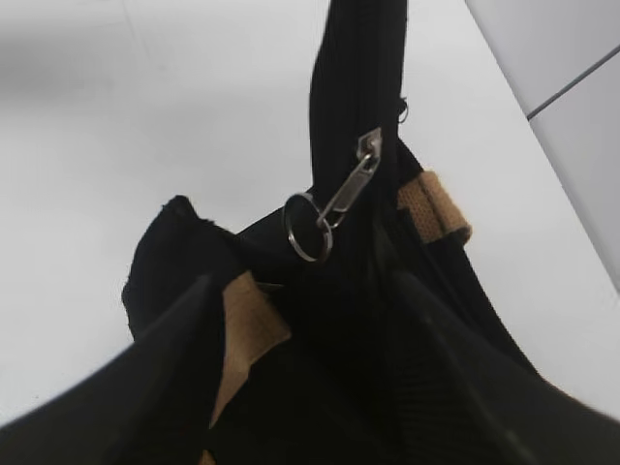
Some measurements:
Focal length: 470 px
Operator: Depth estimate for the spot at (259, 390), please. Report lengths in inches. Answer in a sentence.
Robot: The spot at (259, 390) sits 7.0 in from the camera.
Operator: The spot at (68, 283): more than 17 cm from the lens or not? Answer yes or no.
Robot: Yes
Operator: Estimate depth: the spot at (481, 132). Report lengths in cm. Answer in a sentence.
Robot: Seen from the camera, the spot at (481, 132) lies at a depth of 44.7 cm.
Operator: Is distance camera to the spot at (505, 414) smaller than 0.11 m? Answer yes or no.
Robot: Yes
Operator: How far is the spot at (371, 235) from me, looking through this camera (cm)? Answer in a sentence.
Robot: The spot at (371, 235) lies at roughly 15.8 cm from the camera.
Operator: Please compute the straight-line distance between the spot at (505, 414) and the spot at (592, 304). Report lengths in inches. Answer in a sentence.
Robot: The estimated distance from the spot at (592, 304) to the spot at (505, 414) is 16.2 in.
